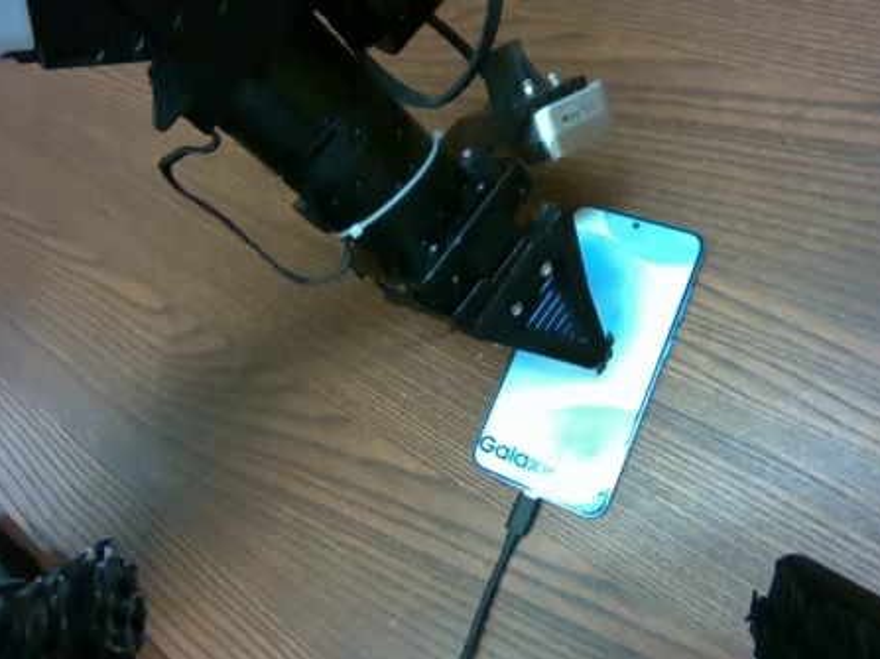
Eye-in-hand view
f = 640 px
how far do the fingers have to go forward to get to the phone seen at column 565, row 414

22.3cm

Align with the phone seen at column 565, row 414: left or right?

right

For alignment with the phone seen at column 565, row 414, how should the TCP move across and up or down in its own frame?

right 5.4cm, down 10.0cm

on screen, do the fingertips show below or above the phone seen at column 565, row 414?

below

